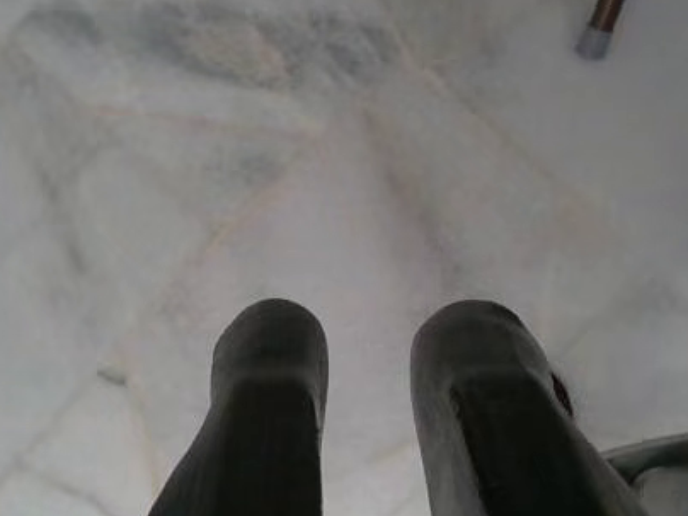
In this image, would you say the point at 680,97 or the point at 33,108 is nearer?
the point at 680,97

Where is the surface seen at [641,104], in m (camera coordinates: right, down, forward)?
(0.243, -0.125, 0.588)

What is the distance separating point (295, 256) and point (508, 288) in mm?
184

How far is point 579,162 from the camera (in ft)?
1.935

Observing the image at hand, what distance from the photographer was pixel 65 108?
64.8cm

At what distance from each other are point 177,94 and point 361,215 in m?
0.200

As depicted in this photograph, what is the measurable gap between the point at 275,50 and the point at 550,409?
594 mm

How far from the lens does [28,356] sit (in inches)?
25.31

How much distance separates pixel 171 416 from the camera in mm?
621

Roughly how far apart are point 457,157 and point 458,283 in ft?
0.350

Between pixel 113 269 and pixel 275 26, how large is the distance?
263 millimetres

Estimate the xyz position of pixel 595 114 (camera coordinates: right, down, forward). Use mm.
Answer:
(207, -117, 591)

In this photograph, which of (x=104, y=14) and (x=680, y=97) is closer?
(x=680, y=97)

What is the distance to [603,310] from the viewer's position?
1.909ft

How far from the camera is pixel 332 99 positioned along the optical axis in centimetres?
61.5

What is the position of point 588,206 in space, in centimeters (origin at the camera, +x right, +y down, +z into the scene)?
(20.2, -4.2, 58.7)

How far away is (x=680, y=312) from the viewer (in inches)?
22.65

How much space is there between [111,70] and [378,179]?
0.267 meters

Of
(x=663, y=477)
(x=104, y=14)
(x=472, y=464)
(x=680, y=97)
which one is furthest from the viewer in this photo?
(x=104, y=14)

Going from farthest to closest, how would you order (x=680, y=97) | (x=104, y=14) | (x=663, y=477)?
(x=104, y=14) > (x=680, y=97) > (x=663, y=477)

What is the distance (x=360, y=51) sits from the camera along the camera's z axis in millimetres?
615

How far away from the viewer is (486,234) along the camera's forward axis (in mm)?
595

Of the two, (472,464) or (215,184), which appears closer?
(472,464)
